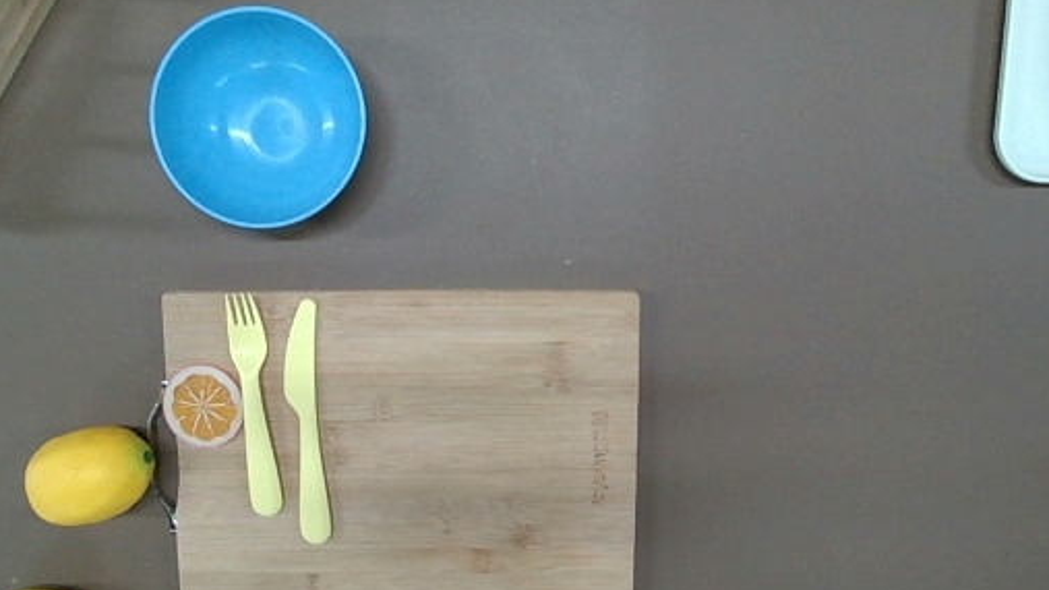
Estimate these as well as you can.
Looking at the picture, what's the actual width of the orange at pixel <199, 404> in centimetres? Round it.
5
In this picture, how far from the camera is the orange at pixel <199, 404> in centimetres? Round it.
56
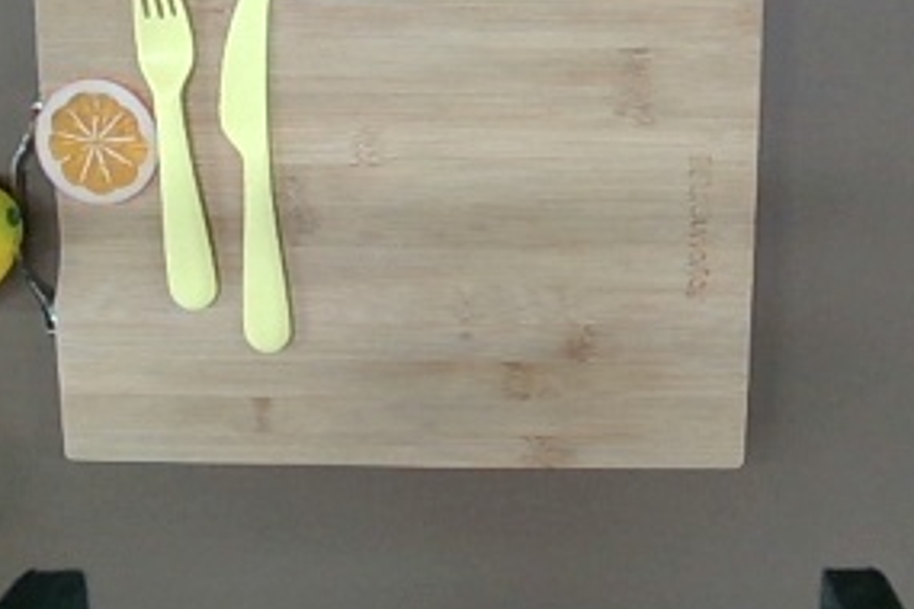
In this picture, how far from the camera is the orange at pixel <94, 129> in centimetres? Round it.
57
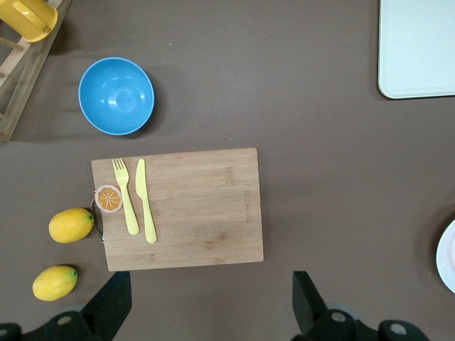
In this picture, how far from the camera is the plate at pixel <444, 250> in centimetres? Round it.
56
